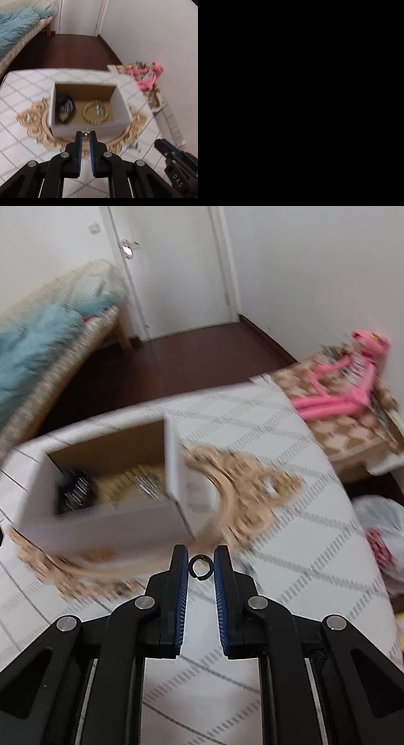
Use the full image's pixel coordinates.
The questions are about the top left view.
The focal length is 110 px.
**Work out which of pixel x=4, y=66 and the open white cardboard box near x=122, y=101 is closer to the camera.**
open white cardboard box near x=122, y=101

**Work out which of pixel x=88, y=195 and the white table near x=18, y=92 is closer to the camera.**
pixel x=88, y=195

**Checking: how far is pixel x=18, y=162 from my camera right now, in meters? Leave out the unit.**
0.159

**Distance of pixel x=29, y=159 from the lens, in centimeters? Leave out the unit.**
17.5

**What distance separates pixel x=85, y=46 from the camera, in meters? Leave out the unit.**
1.674

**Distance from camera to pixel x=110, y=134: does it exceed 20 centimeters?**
Yes

